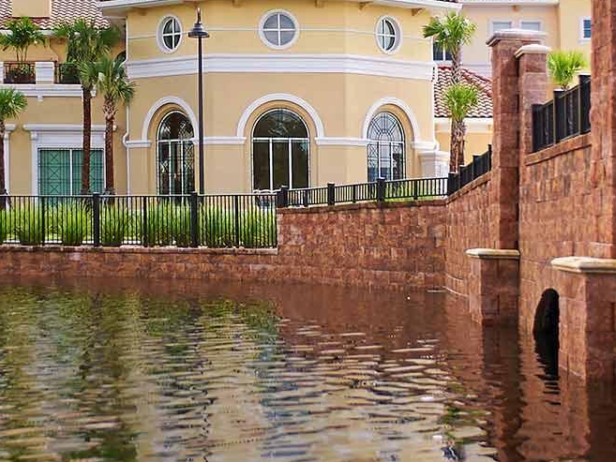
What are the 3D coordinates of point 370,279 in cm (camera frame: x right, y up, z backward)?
(122, -94, -2834)

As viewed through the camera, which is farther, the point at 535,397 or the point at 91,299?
the point at 91,299

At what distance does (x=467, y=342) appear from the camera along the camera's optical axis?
1685 cm

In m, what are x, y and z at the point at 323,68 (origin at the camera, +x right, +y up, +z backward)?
(0.47, 4.86, -43.14)

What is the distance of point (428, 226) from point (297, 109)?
17.0 meters

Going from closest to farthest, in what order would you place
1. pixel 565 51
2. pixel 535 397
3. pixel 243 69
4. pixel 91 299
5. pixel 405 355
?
pixel 535 397 → pixel 405 355 → pixel 91 299 → pixel 243 69 → pixel 565 51

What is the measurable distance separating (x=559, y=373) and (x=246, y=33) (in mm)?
30441

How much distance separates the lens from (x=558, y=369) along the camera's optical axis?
14.0m

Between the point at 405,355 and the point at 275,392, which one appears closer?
the point at 275,392

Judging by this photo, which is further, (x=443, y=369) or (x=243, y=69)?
(x=243, y=69)

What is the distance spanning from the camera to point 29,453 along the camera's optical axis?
31.9ft

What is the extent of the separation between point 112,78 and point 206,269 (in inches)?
574

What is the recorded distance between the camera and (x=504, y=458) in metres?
9.63

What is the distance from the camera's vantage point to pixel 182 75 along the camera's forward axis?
43441 millimetres

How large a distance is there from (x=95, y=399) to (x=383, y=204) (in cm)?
1607

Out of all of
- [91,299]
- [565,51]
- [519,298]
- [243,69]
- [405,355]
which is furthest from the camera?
[565,51]

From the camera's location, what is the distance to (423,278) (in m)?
26.6

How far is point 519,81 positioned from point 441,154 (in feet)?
93.5

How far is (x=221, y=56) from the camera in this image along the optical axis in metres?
42.9

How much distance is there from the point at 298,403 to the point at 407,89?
110 ft

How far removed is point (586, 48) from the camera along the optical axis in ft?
208

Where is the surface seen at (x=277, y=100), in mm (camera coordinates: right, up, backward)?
(-929, 3898, -43025)

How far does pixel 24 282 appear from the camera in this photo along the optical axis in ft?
102
